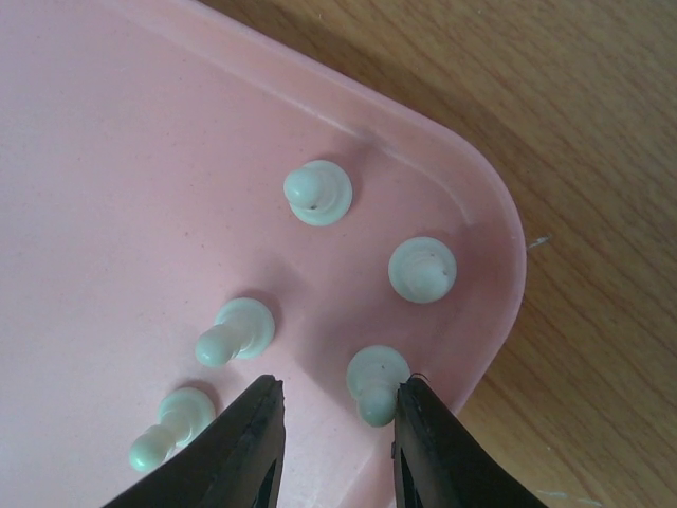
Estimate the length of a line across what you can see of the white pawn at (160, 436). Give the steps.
True span ~ 2.5 cm
Edges: (130, 464), (205, 395)
Span in the image = sqrt((205 - 130)**2 + (464 - 395)**2) = 102 px
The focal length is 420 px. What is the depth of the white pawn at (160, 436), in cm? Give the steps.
Distance = focal length * true span / span in the image = 420 * 2.5 / 102 = 10.3 cm
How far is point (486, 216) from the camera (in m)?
0.09
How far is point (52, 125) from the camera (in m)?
0.12
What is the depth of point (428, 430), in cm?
6.6
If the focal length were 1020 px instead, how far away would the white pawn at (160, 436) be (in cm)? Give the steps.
Distance = focal length * true span / span in the image = 1020 * 2.5 / 102 = 25.0 cm
